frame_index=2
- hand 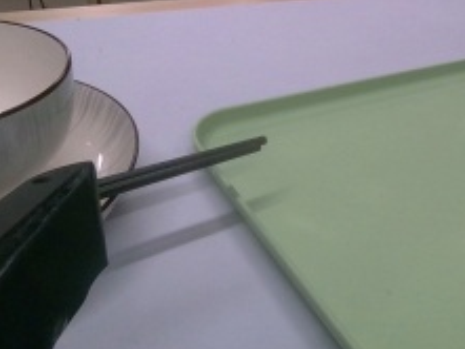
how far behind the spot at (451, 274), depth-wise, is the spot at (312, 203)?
0.04 metres.

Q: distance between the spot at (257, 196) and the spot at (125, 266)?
I'd say 0.08 metres.

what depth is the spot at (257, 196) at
The depth is 0.25 metres.

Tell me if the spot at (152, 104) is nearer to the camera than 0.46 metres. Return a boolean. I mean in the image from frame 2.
True

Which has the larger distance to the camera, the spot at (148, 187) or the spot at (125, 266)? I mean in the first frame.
The spot at (148, 187) is further.

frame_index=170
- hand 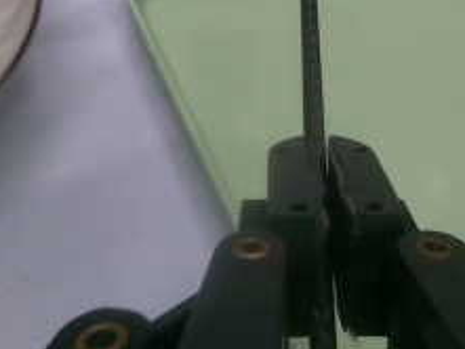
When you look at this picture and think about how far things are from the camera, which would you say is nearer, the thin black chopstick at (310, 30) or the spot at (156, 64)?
The thin black chopstick at (310, 30), it seems.

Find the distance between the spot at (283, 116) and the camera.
That's 0.20 metres.

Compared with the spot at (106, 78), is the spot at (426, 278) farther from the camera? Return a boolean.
False

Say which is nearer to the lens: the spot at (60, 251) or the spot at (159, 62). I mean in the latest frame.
The nearer one is the spot at (60, 251).

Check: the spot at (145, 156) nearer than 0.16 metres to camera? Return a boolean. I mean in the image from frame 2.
False

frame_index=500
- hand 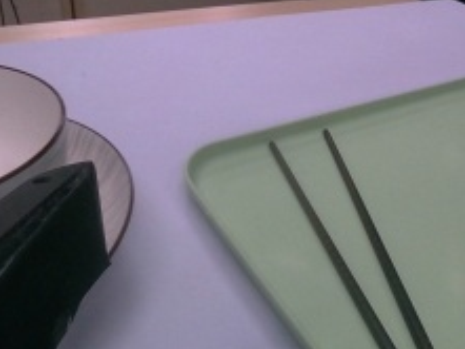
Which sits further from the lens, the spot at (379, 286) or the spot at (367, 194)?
Looks like the spot at (367, 194).

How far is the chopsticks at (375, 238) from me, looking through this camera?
I'd estimate 0.26 metres.

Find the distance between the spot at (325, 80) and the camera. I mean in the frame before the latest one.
0.22 metres, roughly.

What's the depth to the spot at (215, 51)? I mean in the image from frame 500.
I'd say 0.45 metres.

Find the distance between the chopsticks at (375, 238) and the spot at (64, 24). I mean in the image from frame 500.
~0.46 metres

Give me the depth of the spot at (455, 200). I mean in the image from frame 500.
It's 0.29 metres away.

